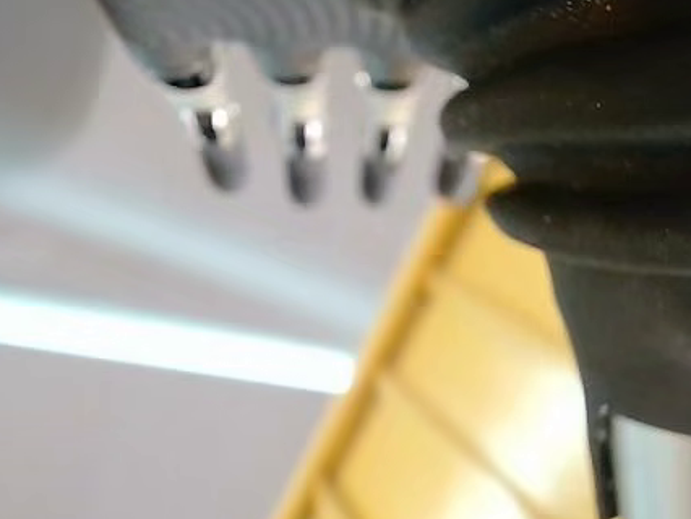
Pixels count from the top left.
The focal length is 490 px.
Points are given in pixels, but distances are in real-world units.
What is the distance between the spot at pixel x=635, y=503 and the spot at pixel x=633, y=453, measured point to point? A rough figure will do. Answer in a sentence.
The estimated distance from the spot at pixel x=633, y=453 to the spot at pixel x=635, y=503 is 9 mm.

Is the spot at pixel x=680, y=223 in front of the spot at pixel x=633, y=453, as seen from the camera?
yes

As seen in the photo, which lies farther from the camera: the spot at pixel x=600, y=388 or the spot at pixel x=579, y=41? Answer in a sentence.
Between the spot at pixel x=579, y=41 and the spot at pixel x=600, y=388, the one that lies farther from the camera is the spot at pixel x=600, y=388.

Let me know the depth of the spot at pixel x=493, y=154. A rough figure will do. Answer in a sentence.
Along the camera's viewing axis, the spot at pixel x=493, y=154 is 66 mm out.

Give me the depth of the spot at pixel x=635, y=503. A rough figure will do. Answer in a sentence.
Relative to the camera, the spot at pixel x=635, y=503 sits at a depth of 78 mm.

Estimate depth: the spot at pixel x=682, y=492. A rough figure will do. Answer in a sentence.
The camera is separated from the spot at pixel x=682, y=492 by 71 mm.

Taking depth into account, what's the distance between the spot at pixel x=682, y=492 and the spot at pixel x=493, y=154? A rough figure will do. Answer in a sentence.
The spot at pixel x=493, y=154 lies at a distance from the spot at pixel x=682, y=492 of about 56 mm.

